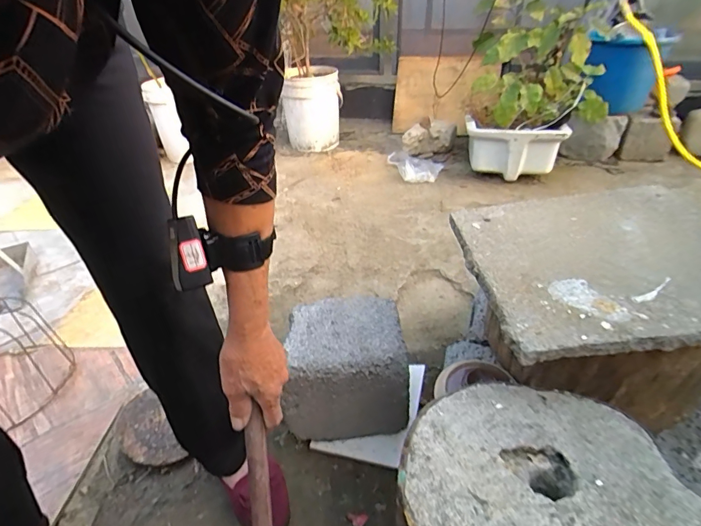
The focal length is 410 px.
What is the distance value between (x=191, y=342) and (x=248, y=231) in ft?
0.731

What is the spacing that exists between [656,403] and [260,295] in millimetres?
530

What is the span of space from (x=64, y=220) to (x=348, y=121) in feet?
6.402

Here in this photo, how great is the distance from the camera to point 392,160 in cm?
179.0

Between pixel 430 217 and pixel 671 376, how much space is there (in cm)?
98.7

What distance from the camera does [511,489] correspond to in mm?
377

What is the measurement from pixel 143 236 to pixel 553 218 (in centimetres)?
60.4

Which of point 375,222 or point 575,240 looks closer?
point 575,240

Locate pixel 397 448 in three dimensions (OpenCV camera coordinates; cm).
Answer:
(8.6, 33.9, 74.8)

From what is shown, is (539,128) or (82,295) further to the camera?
(539,128)

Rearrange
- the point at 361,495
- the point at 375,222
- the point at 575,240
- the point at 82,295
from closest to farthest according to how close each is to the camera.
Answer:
the point at 575,240 → the point at 361,495 → the point at 82,295 → the point at 375,222

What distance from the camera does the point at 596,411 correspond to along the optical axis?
46.7 centimetres

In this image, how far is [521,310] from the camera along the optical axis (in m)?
0.481

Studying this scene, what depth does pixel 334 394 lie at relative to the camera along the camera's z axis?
2.289ft

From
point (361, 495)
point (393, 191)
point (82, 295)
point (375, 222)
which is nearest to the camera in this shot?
point (361, 495)

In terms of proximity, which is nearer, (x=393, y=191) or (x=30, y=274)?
(x=30, y=274)

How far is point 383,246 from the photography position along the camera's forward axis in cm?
133.2

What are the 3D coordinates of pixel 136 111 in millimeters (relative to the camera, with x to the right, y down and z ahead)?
(-247, -175, 471)

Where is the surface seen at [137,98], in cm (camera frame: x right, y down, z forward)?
(-24.5, -19.0, 47.1)

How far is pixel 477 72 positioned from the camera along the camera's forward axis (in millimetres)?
1797

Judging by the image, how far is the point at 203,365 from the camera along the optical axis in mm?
561

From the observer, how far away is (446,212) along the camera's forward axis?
1448 millimetres

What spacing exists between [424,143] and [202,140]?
5.242ft
